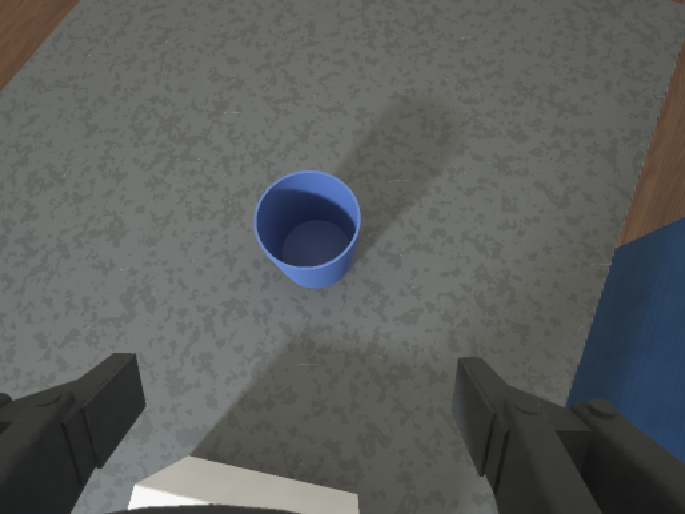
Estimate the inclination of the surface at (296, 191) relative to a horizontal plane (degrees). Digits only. 87
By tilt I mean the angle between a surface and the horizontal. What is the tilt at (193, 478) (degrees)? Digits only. 90
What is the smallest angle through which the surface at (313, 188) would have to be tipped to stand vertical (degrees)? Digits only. 3
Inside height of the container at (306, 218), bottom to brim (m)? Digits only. 0.079
